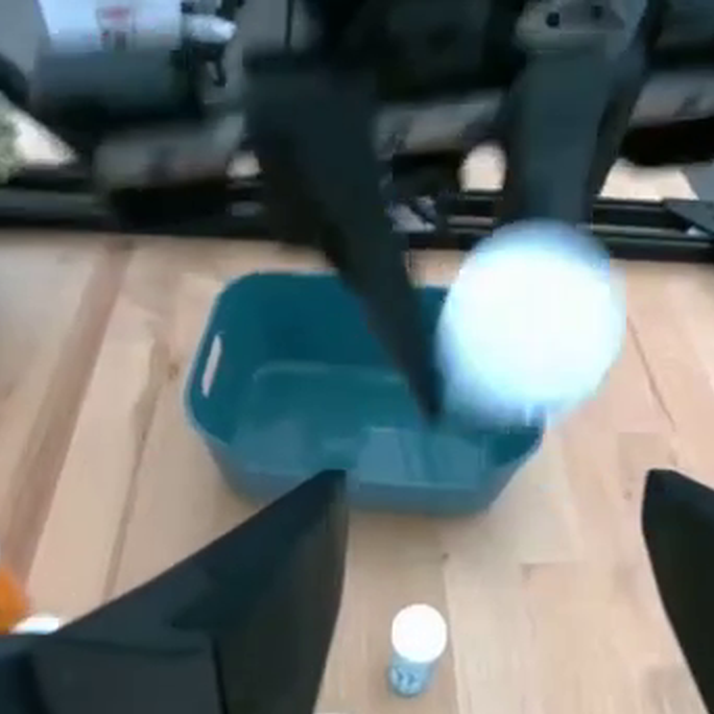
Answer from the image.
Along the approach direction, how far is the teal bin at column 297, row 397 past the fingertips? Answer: 34.5 centimetres
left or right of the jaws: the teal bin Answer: left
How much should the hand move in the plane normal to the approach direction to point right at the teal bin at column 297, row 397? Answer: 10.4 centimetres left, 12.4 centimetres down
